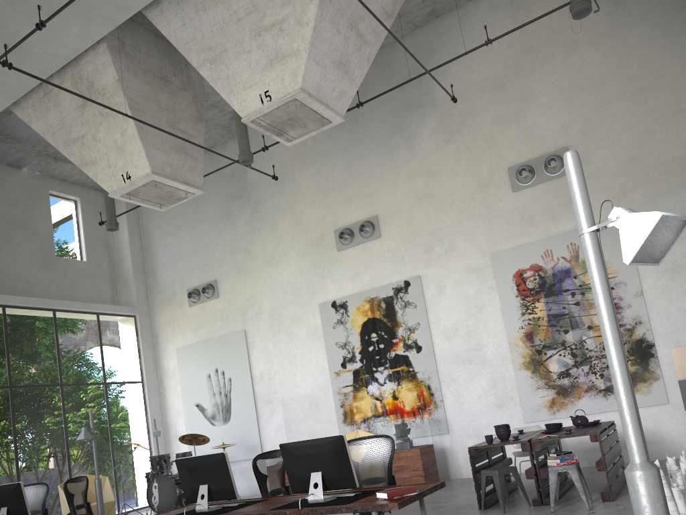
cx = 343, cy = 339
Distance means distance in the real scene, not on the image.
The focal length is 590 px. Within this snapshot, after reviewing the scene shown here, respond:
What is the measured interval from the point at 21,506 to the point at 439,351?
7.12 meters

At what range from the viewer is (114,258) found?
15.9 metres

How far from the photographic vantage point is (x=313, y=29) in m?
7.85

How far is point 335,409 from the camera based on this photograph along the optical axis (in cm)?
1209

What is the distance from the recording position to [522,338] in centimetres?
1018

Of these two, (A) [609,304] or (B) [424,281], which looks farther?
(B) [424,281]

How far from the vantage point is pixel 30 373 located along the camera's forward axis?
29218 mm

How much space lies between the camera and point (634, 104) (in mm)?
9402

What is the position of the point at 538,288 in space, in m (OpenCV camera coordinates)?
(3.35, -0.87, 10.06)

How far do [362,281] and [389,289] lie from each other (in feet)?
2.11

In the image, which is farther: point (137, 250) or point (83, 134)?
point (137, 250)

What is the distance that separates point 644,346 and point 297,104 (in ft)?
21.1

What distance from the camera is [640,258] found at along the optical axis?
13.7m

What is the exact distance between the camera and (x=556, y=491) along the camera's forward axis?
693 centimetres

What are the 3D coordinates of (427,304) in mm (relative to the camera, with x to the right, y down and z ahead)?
(1603, -655, 11132)

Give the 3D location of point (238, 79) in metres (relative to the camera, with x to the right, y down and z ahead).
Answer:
(-1.52, -3.77, 8.55)

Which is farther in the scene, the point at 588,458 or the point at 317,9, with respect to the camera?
the point at 588,458

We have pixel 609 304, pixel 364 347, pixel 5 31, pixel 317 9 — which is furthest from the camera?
pixel 364 347

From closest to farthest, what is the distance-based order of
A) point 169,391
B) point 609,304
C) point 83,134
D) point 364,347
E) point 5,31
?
1. point 609,304
2. point 5,31
3. point 83,134
4. point 364,347
5. point 169,391

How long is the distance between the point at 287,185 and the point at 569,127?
19.3ft

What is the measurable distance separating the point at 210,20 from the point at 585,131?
619 centimetres

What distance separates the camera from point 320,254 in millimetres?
12440

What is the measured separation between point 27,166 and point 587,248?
50.4ft
